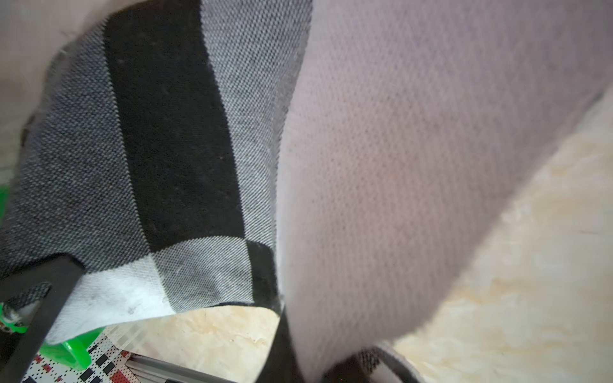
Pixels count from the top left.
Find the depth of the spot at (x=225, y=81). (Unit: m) About 0.111 m
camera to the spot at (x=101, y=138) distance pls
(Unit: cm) About 12.6 cm
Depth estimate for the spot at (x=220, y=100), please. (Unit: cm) About 11.6 cm
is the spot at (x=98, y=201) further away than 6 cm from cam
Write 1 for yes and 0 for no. 1
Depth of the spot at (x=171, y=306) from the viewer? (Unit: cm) About 15.4 cm
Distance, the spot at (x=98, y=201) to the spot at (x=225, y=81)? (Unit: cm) About 10.5 cm
